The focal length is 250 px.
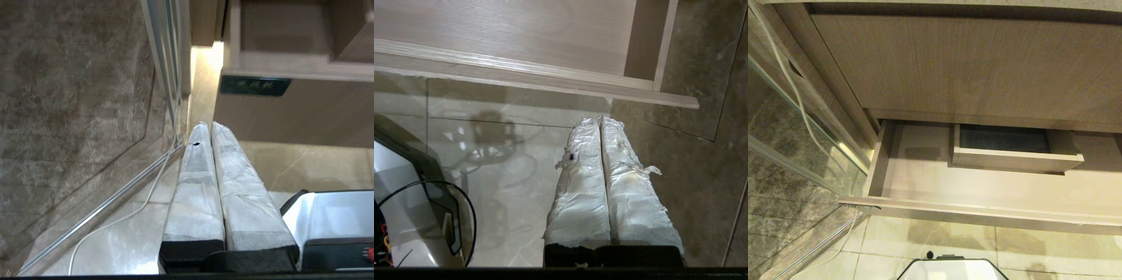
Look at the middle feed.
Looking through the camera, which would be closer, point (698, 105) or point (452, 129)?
point (698, 105)

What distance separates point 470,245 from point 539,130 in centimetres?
39.8

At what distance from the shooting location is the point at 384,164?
50.0cm

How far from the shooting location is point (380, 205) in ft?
1.627

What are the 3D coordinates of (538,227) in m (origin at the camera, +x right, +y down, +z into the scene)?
(-0.075, 0.289, 0.829)

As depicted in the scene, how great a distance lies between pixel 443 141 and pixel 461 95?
0.135 metres

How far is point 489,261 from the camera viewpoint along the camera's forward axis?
2.650 ft

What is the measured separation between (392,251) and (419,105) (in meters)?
0.342

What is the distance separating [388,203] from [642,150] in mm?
577

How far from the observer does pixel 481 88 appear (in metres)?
0.683

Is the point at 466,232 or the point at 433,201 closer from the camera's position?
the point at 433,201

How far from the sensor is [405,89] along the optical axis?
2.081ft

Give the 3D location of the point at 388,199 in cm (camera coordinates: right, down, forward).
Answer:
(-33.2, 11.5, 49.8)

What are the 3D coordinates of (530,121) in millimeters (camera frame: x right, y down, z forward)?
(-88, -57, 746)

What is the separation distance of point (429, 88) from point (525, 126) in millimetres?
264

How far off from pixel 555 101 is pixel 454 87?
0.276 m

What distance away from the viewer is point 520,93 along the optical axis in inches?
28.49

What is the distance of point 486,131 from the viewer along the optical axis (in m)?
0.722

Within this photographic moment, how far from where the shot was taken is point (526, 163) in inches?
30.74

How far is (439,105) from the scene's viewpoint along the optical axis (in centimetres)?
66.4

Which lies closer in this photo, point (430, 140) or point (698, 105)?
point (698, 105)
